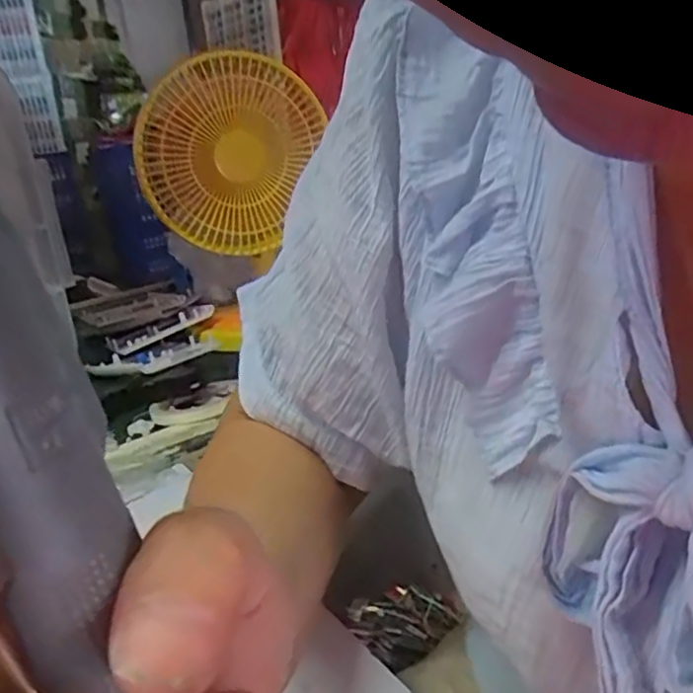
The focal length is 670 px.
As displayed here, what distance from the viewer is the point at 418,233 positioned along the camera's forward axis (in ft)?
0.88

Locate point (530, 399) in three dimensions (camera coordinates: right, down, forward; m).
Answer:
(0.067, 0.019, 0.242)

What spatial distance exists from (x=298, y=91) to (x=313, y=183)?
0.47 meters

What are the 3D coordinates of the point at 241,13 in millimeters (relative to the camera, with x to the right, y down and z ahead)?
(-312, -990, 1986)

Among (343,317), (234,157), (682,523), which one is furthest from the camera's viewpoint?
(234,157)

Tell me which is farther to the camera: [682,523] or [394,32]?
[394,32]

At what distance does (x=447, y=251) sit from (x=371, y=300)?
4.5 centimetres

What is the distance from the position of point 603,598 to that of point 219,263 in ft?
2.60

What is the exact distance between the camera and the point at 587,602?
0.733 ft

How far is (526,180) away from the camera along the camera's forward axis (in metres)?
0.23

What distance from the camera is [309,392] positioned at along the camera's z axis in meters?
0.32

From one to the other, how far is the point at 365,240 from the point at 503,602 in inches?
6.06

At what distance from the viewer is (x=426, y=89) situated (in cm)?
24.9

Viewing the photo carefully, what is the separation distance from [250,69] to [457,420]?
0.56 meters

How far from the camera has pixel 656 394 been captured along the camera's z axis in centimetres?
18.9

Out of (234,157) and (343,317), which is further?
(234,157)

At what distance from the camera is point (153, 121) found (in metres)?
0.68

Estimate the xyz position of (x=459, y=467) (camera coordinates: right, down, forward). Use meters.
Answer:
(0.048, 0.051, 0.285)

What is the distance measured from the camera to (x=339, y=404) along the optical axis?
31.8 cm

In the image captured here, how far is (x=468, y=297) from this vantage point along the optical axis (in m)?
0.24

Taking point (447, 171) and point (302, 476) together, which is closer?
point (447, 171)

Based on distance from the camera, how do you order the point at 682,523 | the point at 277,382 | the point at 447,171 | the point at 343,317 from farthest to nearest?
1. the point at 277,382
2. the point at 343,317
3. the point at 447,171
4. the point at 682,523

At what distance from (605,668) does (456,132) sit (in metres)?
0.18
